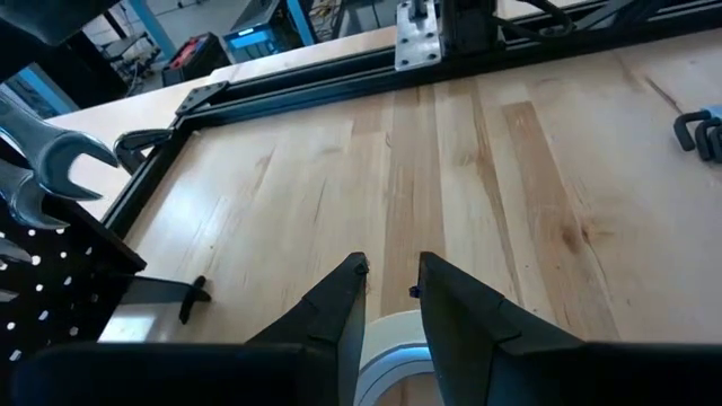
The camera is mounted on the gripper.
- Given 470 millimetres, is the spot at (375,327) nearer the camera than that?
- Yes
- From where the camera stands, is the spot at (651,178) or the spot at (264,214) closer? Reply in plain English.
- Looking at the spot at (651,178) and the spot at (264,214), the camera sits closer to the spot at (651,178).
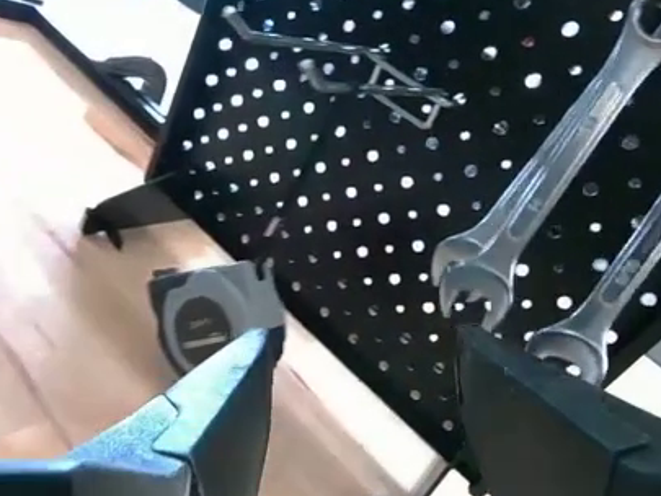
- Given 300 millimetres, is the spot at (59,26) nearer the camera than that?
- No
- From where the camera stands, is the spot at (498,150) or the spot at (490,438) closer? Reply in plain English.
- Looking at the spot at (498,150) and the spot at (490,438), the camera sits closer to the spot at (490,438).
